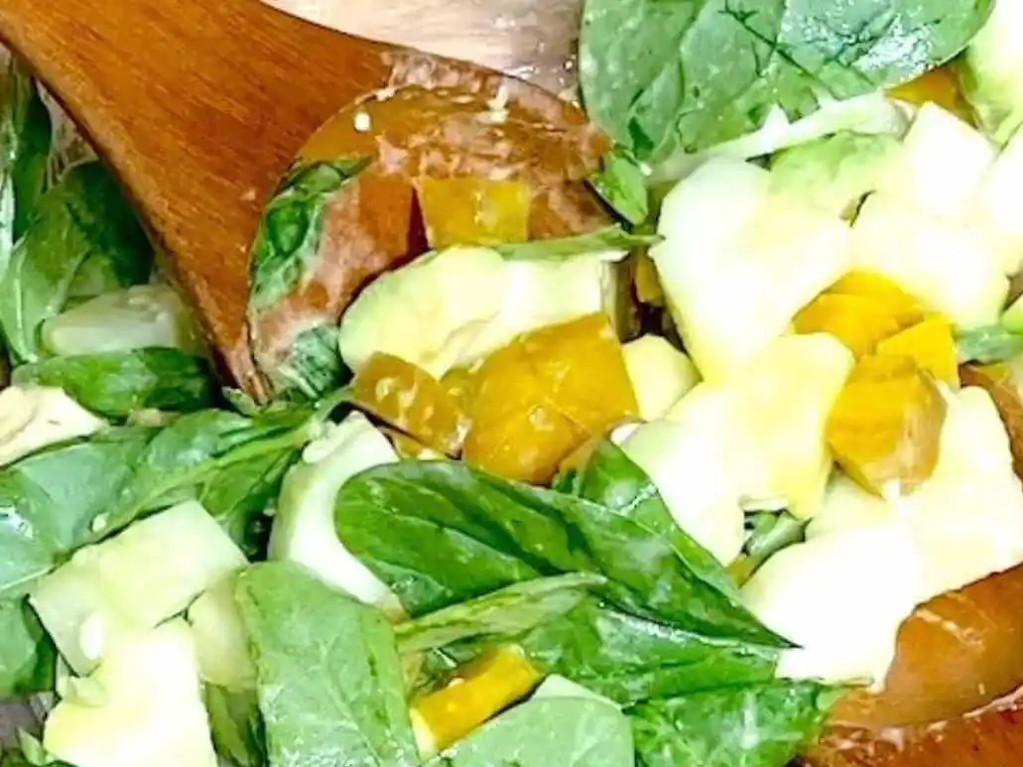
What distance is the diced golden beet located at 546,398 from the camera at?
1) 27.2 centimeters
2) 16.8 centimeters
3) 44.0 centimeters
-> 3
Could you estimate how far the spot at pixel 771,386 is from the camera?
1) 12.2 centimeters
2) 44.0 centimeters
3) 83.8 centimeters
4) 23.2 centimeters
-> 2
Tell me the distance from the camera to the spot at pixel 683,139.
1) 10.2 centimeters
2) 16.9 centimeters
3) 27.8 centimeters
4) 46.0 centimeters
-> 4
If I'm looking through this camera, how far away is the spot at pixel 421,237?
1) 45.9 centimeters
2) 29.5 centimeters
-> 1
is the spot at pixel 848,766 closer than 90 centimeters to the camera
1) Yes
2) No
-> 1
